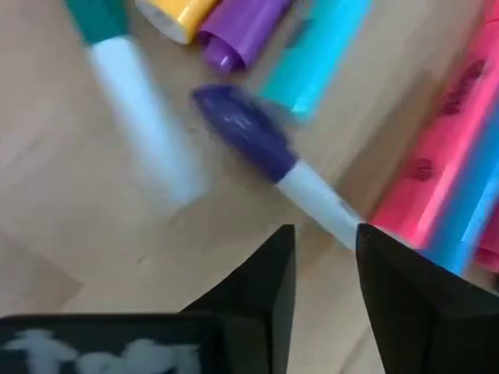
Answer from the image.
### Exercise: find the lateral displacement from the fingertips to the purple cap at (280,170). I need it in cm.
1.7cm left

